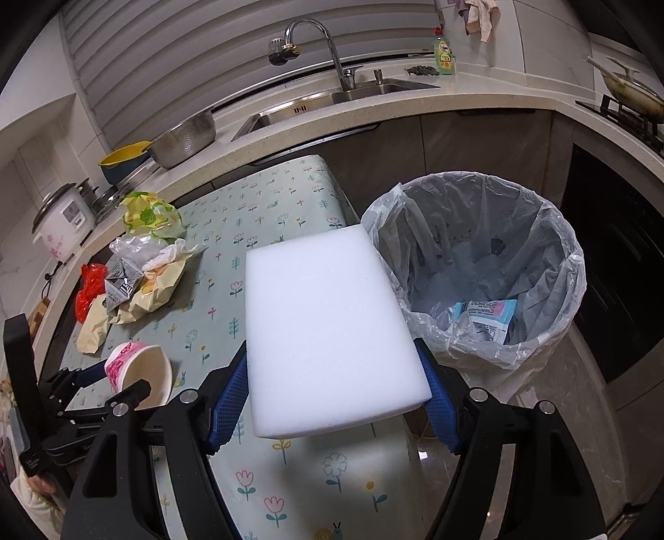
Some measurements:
camera proximity the white foam block at pixel (324, 328) vs the spot at (351, 258) - the white foam block at pixel (324, 328)
the white foam block at pixel (324, 328) to the trash bin at pixel (490, 266) straight line - 386 mm
range the blue-and-pink wrapper at pixel (486, 320) to the spot at (385, 274) - 320 mm
